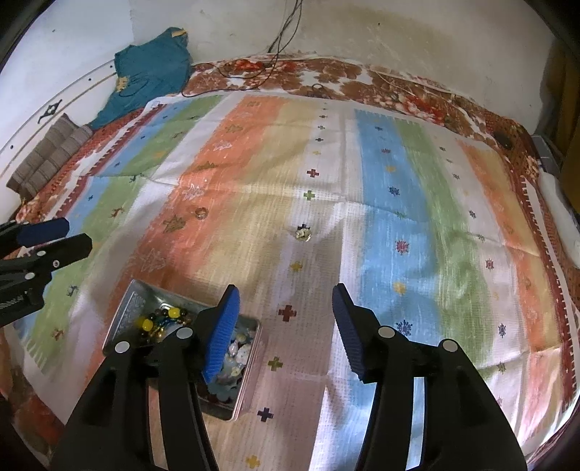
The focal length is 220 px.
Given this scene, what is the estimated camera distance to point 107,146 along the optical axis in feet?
1.522

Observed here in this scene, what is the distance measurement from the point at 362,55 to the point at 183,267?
3.103 feet

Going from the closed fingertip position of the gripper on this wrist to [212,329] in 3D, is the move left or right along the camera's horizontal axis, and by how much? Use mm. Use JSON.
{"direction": "left", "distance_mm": 30}

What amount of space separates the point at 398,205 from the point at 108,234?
0.482 metres

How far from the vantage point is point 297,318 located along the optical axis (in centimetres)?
22.8

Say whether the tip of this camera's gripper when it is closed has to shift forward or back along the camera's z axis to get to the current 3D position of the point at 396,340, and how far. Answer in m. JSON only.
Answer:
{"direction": "back", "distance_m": 0.060}

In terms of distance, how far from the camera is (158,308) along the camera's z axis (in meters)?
0.218

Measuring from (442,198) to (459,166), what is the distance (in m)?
0.187

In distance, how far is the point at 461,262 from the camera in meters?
0.266

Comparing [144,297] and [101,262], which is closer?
[144,297]

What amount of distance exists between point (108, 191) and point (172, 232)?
0.739 ft

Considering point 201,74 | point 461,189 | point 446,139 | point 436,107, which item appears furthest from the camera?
point 201,74

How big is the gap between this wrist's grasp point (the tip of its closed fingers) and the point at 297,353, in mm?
111

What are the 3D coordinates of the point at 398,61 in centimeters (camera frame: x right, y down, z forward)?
(43.3, -69.9, 60.0)

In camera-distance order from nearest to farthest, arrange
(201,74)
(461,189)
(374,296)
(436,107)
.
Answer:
1. (374,296)
2. (461,189)
3. (436,107)
4. (201,74)

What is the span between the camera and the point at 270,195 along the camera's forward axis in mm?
330

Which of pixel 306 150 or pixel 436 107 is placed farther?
pixel 436 107

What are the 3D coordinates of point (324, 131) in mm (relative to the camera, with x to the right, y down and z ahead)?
(77, -228, 443)

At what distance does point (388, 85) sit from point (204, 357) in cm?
88.0

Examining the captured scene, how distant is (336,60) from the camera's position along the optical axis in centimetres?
65.6

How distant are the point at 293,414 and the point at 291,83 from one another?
0.818 metres

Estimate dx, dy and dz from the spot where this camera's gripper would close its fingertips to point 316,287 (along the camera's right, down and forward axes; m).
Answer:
(0.029, 0.021, 0.119)

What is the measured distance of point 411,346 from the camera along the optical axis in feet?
0.216

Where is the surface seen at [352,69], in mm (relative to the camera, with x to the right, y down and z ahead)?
(238, -630, 637)

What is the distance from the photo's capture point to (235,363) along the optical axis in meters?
0.194

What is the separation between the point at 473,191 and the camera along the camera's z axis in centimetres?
36.6

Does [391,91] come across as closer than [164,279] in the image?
No
